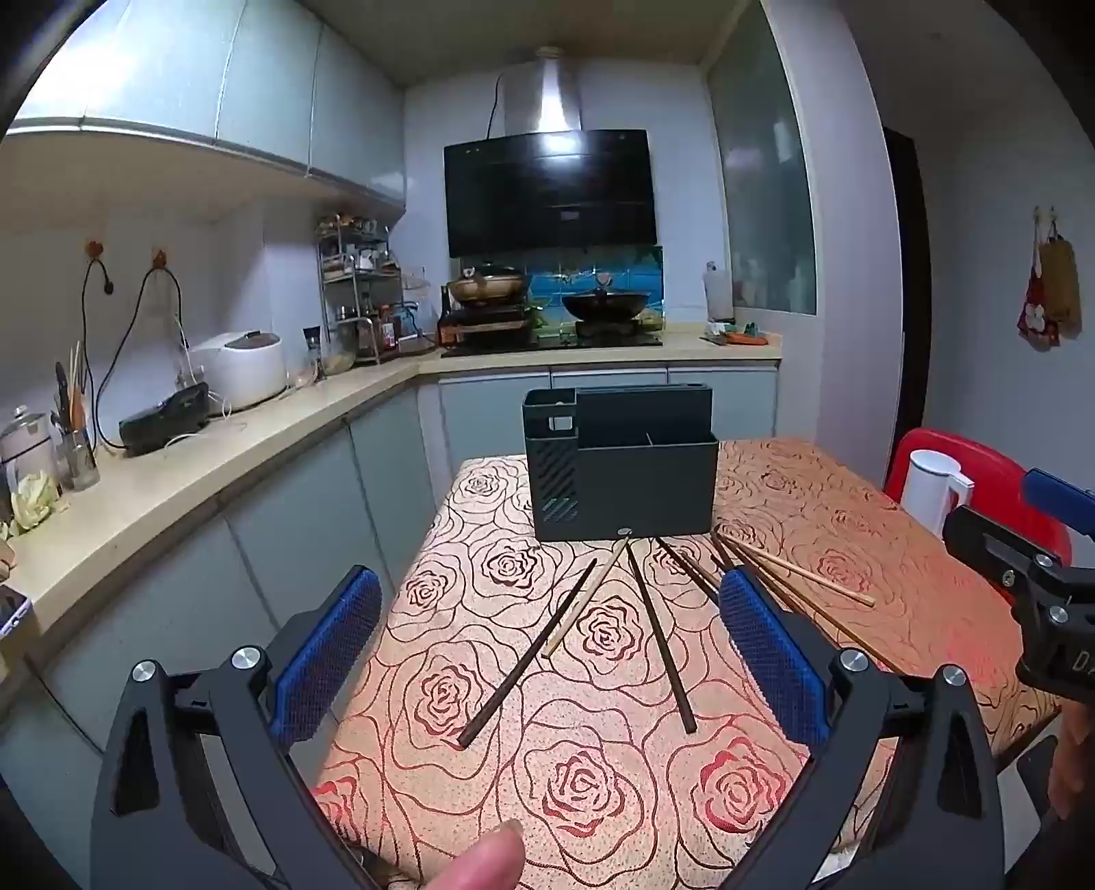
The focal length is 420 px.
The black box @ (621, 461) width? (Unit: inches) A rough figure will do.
8 in
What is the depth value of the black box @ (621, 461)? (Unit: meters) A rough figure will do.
0.44 m
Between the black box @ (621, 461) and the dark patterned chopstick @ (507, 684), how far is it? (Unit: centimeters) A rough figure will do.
25 cm
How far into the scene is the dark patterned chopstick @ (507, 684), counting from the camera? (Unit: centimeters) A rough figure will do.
29 cm
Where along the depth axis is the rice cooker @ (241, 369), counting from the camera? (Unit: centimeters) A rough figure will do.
88 cm
